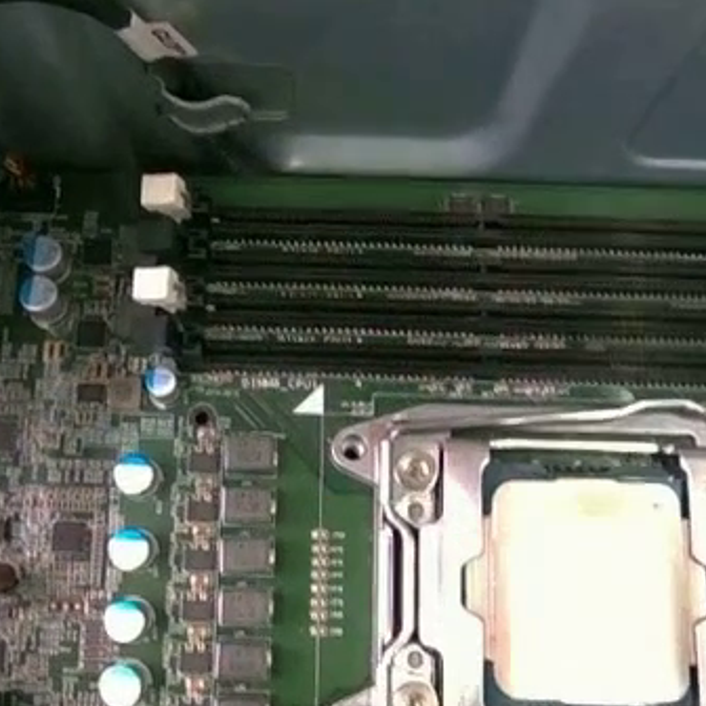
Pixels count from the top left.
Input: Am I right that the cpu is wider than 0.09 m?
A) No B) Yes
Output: A)
